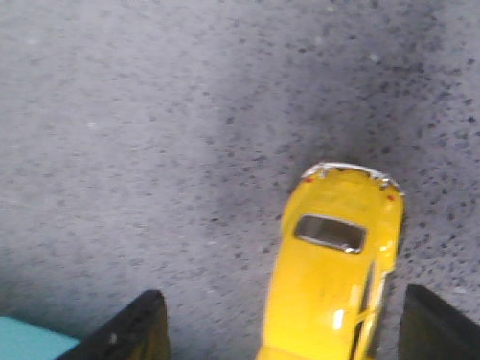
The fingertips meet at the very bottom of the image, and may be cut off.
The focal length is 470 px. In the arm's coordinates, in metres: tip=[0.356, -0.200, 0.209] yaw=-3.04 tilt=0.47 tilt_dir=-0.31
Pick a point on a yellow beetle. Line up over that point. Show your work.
Yellow beetle: pixel (341, 220)
Going straight down, the gripper lands at: (334, 288)
Gap right in the image ≈ -0.001 m
Gap up in the image ≈ 0.021 m
Image right, in the arm's axes = (cos(yaw), sin(yaw)) = (cos(-3.04), sin(-3.04)) = (-0.995, -0.101)
Image up, in the arm's axes = (-sin(yaw), cos(yaw)) = (0.101, -0.995)
Move = gap right × image right + gap up × image up = -0.001 × (-0.995, -0.101) + 0.021 × (0.101, -0.995) = (0.003, -0.021) m
New position = tip + move = (0.356, -0.200) + (0.003, -0.021) = (0.359, -0.221) m
Length of the move = √(0.003² + (-0.021)²) = 0.021 m
Lined up before the move (within 0.02 m)? 0.021 ≥ 0.02, so no
